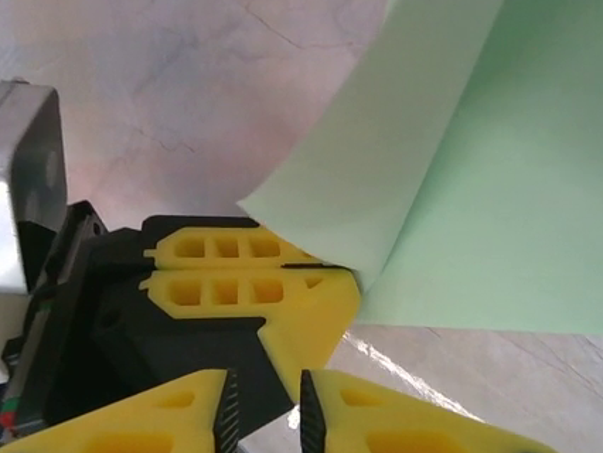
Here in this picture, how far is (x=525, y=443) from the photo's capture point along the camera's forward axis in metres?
0.07

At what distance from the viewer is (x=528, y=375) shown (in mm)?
148

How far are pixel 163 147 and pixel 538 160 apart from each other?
0.604ft

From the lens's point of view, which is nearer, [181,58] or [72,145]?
[181,58]

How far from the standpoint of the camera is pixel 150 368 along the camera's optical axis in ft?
0.51

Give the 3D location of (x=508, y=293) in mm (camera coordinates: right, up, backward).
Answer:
(51, -17, -144)

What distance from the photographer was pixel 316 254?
0.16 metres

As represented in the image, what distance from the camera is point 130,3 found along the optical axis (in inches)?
9.76

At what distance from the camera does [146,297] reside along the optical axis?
0.16 m

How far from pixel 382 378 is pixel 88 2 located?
0.24 m

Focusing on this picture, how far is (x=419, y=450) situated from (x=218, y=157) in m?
0.17

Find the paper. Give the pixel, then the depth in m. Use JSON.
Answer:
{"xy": [521, 129], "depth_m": 0.127}

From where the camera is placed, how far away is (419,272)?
16.5 cm

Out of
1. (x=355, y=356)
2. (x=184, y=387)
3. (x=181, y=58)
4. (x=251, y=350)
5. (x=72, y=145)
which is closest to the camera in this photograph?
(x=184, y=387)

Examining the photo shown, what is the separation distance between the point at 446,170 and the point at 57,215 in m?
0.11

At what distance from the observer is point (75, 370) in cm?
14.6

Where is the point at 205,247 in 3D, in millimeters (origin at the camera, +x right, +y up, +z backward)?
(-30, -6, -176)

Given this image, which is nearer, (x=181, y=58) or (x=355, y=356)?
(x=355, y=356)
